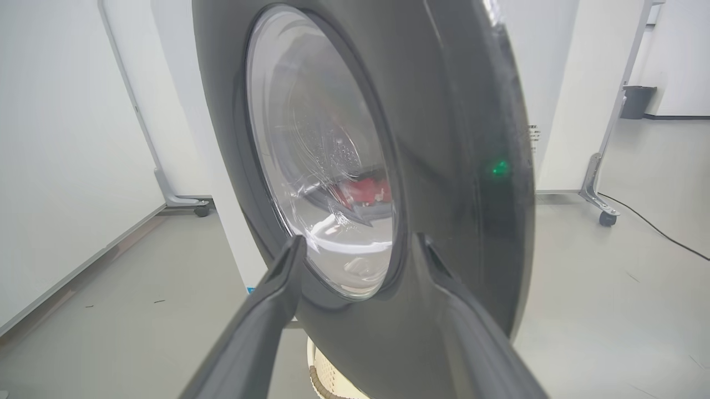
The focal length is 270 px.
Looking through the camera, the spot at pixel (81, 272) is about 76.7 centimetres away.
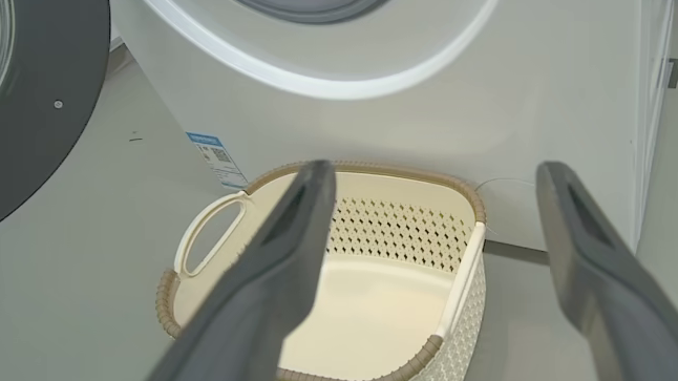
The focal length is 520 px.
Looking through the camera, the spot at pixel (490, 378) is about 48.3 centimetres away.
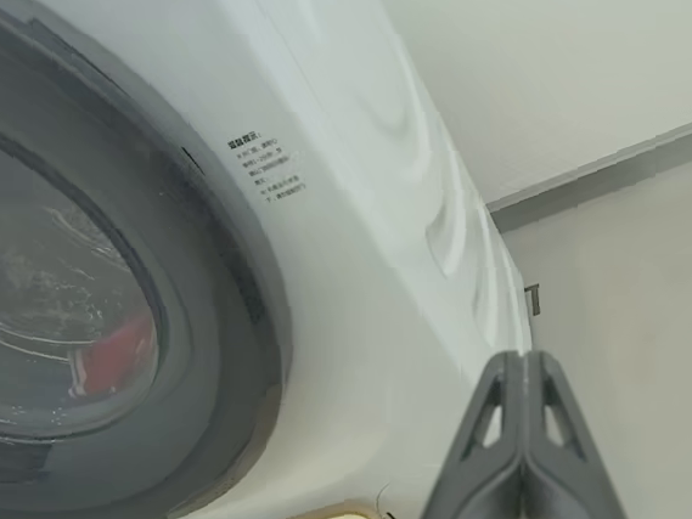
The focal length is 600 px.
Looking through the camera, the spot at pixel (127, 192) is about 42.2 centimetres away.
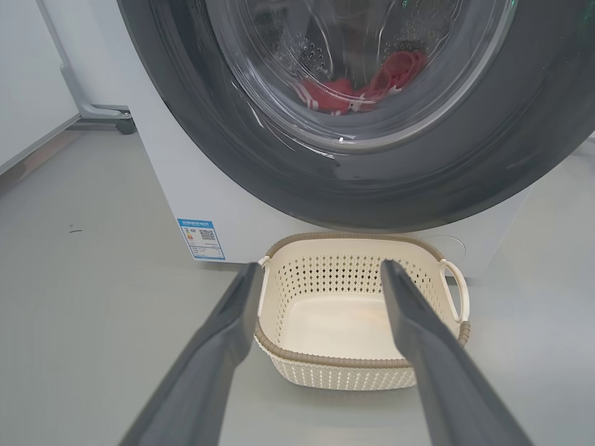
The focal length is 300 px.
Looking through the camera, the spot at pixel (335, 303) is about 53.4 centimetres away.
